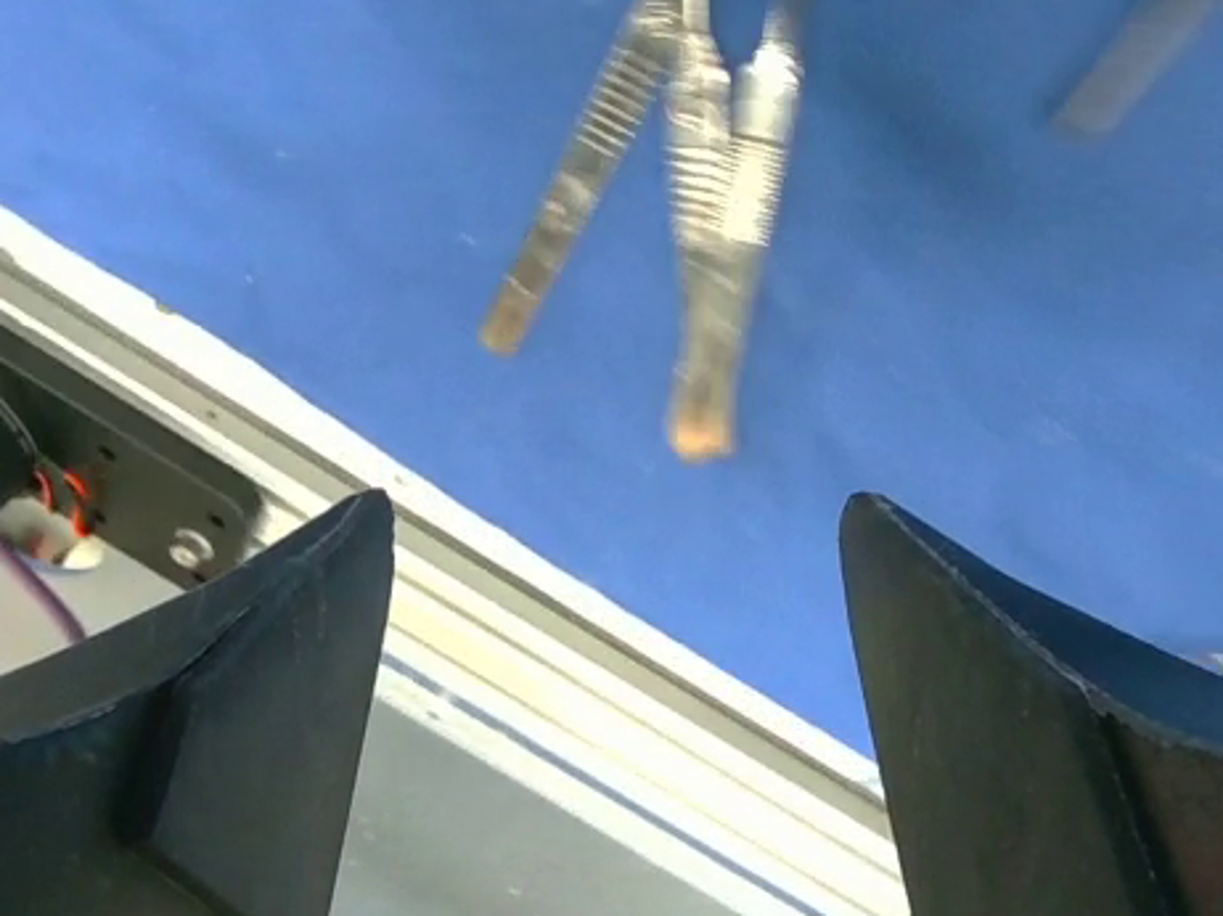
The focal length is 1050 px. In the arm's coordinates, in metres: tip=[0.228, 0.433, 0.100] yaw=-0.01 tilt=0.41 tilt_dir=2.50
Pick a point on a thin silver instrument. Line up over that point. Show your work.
Thin silver instrument: at (729, 242)
Spot straight below the gripper: (743, 262)
Offset right in the image ≈ -0.003 m
Offset up in the image ≈ 0.004 m
Image right, in the arm's axes = (cos(yaw), sin(yaw)) = (cos(-0.01), sin(-0.01)) = (1.000, -0.010)
Image up, in the arm's axes = (-sin(yaw), cos(yaw)) = (0.010, 1.000)
Move = offset right × image right + offset up × image up = -0.003 × (1.000, -0.010) + 0.004 × (0.010, 1.000) = (-0.003, 0.004) m
New position = tip + move = (0.228, 0.433) + (-0.003, 0.004) = (0.225, 0.437) m
Distance to move = √((-0.003)² + 0.004²) = 0.005 m
Lined up to begin with (within 0.02 m)? 0.005 < 0.02, so yes
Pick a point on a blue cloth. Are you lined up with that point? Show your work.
Blue cloth: at (252, 9)
Spot straight below the gripper: (743, 262)
Offset right in the image ≈ -0.104 m
Offset up in the image ≈ 0.039 m
Image right, in the arm's axes = (cos(yaw), sin(yaw)) = (cos(-0.01), sin(-0.01)) = (1.000, -0.010)
Image up, in the arm's axes = (-sin(yaw), cos(yaw)) = (0.010, 1.000)
Move = offset right × image right + offset up × image up = -0.104 × (1.000, -0.010) + 0.039 × (0.010, 1.000) = (-0.104, 0.040) m
New position = tip + move = (0.228, 0.433) + (-0.104, 0.040) = (0.124, 0.473) m
Distance to move = √((-0.104)² + 0.040²) = 0.111 m
Lined up (within 0.02 m)? 0.111 ≥ 0.02, so no
